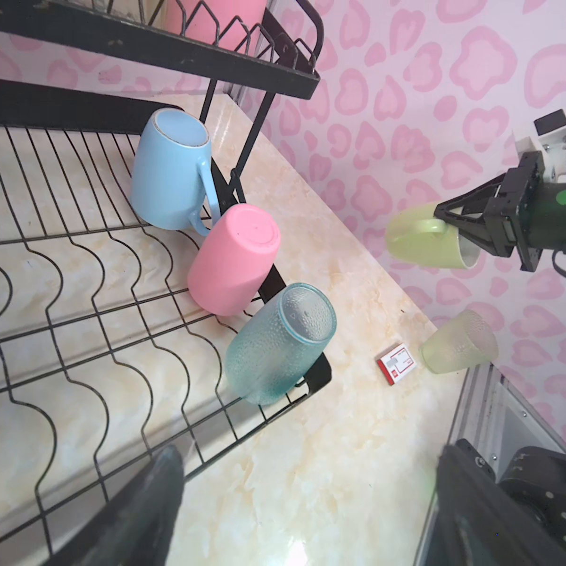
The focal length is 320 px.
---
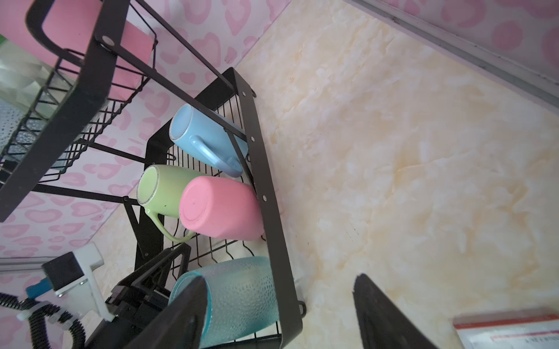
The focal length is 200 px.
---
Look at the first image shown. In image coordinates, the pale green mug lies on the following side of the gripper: right.
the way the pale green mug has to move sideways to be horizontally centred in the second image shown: right.
